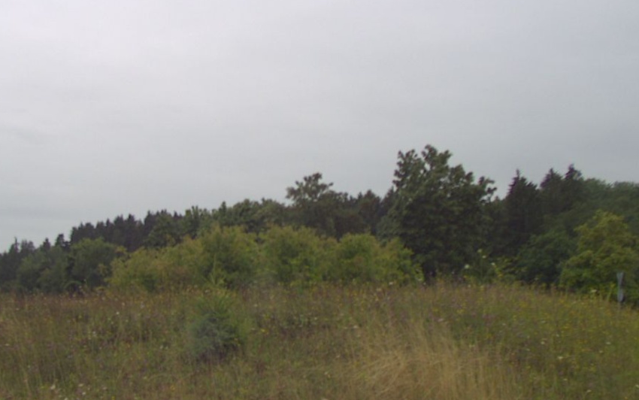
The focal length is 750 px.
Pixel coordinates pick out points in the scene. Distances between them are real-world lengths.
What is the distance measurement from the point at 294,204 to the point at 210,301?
141ft

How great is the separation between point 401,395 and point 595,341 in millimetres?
4192

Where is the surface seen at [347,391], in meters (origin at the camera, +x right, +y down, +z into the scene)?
(0.33, 2.15, 8.70)

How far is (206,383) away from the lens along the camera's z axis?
8837 mm

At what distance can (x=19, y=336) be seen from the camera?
10.6m

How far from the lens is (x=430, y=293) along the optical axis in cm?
1324

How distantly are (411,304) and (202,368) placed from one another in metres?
3.87

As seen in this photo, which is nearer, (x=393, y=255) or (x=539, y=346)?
(x=539, y=346)

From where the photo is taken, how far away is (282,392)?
28.0 feet

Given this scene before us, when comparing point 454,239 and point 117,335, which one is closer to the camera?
point 117,335

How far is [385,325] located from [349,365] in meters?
1.76

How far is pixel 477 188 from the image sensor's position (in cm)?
4707

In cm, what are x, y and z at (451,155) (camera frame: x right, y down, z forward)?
(771, -252, 4781)

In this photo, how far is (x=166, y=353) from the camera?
10.0m

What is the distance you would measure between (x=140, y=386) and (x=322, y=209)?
1873 inches

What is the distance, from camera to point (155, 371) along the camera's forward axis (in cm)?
939

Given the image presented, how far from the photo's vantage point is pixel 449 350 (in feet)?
30.7

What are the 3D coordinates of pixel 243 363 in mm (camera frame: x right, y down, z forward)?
(-976, 2041, 9529)

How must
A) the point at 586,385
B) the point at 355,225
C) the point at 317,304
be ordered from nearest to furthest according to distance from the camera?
the point at 586,385, the point at 317,304, the point at 355,225

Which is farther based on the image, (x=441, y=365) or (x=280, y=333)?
(x=280, y=333)

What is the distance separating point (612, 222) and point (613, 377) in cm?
3781

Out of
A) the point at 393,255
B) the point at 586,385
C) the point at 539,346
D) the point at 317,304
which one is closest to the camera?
the point at 586,385

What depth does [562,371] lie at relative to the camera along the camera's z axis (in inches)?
387
